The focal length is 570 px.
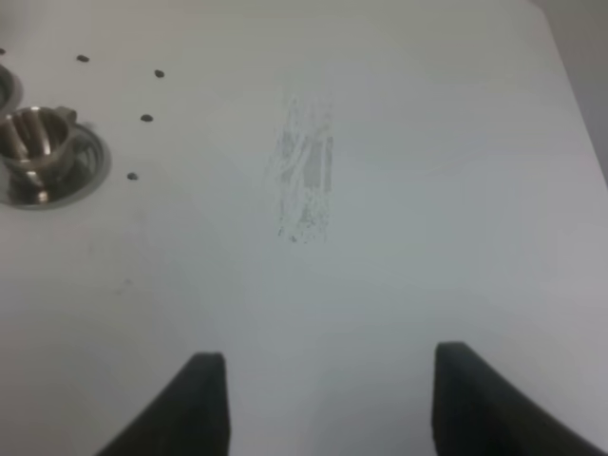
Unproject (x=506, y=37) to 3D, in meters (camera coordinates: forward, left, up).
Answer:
(0.409, -0.145, 0.137)

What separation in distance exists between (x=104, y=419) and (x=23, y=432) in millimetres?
31

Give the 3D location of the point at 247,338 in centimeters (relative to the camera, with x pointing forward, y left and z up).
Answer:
(25.4, 2.4, -4.7)

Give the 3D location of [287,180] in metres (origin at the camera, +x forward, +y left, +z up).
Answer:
(0.313, 0.008, 0.028)

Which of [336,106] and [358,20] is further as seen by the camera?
[358,20]

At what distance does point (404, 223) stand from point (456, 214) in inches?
1.18

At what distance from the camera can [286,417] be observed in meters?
0.23

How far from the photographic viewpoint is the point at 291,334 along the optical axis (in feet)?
0.84

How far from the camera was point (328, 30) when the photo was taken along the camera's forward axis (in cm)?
39.9

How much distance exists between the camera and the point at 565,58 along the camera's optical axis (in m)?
0.40

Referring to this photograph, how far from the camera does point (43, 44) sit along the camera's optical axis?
0.37m

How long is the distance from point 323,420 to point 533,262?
0.14 meters

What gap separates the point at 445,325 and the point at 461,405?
0.562 ft

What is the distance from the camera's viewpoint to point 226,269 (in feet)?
0.90

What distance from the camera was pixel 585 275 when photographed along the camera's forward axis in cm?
28.8

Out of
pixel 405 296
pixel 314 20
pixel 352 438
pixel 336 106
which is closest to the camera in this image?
pixel 352 438

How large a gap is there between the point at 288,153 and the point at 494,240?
12.1 cm

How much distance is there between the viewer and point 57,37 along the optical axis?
37.4 cm

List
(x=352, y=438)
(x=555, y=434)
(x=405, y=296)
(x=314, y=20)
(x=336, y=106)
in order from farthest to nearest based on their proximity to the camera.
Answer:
(x=314, y=20) → (x=336, y=106) → (x=405, y=296) → (x=352, y=438) → (x=555, y=434)

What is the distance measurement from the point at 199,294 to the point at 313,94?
0.513 feet

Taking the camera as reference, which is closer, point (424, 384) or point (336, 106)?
point (424, 384)

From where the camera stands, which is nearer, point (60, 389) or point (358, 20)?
point (60, 389)

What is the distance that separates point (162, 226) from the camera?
0.29 meters
